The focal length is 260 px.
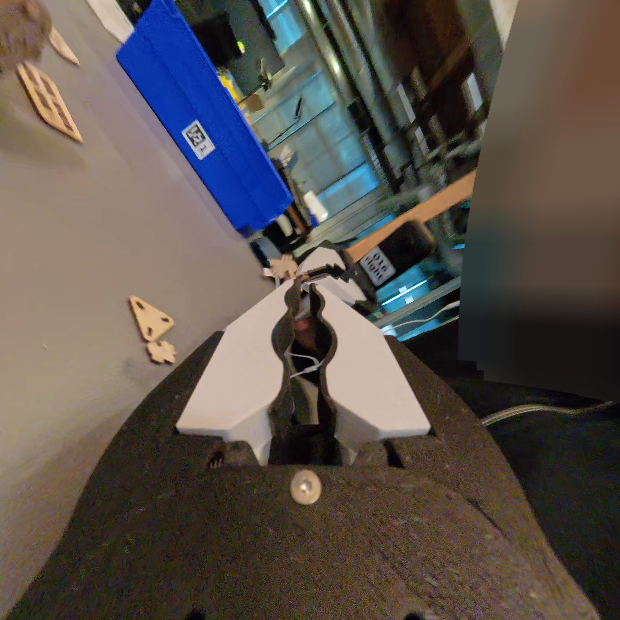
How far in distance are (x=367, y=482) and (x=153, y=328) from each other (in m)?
0.15

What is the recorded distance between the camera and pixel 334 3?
4.08 meters

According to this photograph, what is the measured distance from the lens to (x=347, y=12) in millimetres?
4117

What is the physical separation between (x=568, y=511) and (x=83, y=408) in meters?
0.26

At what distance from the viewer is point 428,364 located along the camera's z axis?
302mm

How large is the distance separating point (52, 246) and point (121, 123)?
0.711 ft

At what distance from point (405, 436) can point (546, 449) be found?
0.20 m

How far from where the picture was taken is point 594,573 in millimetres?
131

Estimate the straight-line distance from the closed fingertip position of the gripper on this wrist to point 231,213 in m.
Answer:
0.33

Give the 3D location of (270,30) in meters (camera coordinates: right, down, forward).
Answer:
(-0.714, -5.085, 4.733)

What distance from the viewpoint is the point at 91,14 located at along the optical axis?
0.35m

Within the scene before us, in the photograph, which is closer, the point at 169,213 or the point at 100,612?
the point at 100,612

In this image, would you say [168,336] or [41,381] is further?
[168,336]

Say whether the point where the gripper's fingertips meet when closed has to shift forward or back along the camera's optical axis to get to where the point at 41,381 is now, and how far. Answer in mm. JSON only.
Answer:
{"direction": "back", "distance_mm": 58}

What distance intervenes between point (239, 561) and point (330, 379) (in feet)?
0.15

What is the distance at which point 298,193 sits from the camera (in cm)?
160.5

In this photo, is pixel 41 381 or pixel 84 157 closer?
pixel 41 381

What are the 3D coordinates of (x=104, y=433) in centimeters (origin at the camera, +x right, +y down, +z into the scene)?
(-8.2, 4.9, 10.4)

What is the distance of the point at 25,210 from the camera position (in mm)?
123

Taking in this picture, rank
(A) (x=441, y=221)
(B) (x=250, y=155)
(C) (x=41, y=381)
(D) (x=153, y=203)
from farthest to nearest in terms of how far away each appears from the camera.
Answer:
(A) (x=441, y=221) > (B) (x=250, y=155) > (D) (x=153, y=203) > (C) (x=41, y=381)

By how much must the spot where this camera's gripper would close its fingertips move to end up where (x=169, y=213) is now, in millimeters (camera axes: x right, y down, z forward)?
(-136, -78, 98)

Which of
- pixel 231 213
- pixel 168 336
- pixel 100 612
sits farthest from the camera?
pixel 231 213

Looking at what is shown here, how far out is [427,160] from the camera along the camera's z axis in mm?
3924

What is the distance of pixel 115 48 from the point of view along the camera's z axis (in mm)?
369

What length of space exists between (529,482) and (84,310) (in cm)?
27.8

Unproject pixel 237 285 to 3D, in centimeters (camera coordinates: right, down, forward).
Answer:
(-8.7, -2.9, 31.4)

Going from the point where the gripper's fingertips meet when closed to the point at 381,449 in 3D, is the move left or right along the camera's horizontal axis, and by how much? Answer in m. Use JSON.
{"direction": "right", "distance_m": 0.016}
